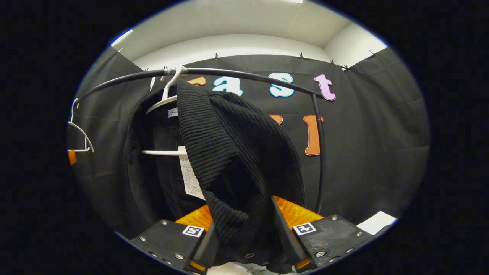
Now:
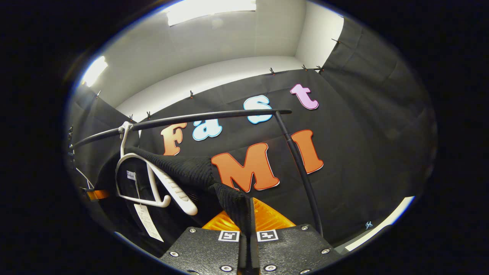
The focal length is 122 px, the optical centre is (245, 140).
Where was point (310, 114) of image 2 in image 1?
[325, 103]
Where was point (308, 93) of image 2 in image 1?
[329, 85]
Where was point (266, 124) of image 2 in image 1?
[285, 100]
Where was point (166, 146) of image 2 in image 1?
hidden
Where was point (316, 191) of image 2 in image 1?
[310, 173]
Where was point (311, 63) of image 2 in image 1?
[340, 61]
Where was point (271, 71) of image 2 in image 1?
[300, 55]
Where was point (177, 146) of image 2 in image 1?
hidden
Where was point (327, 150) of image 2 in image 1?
[330, 140]
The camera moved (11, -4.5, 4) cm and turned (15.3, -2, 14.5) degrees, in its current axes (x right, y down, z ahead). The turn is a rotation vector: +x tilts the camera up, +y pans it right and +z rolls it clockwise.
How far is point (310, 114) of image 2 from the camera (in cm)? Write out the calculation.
In image 1: (325, 103)
Lens distortion: too large to triangulate
Depth by eye ≈ 79.7 cm
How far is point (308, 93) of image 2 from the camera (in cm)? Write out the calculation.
In image 1: (329, 85)
Lens distortion: too large to triangulate
Depth by eye ≈ 87.2 cm
